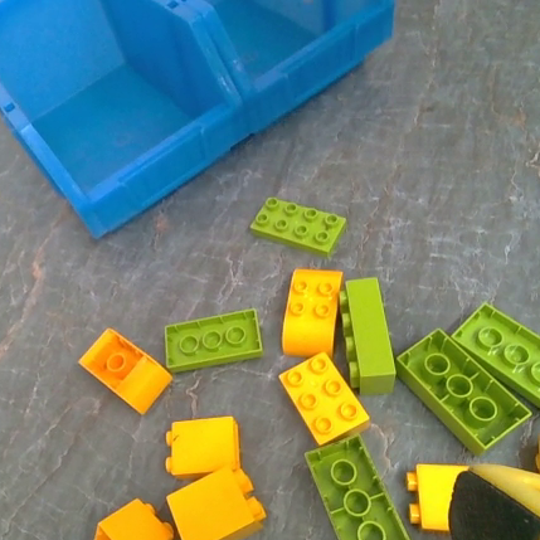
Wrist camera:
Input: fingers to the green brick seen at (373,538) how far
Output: 19.3 centimetres
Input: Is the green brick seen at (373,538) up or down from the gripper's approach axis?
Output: down
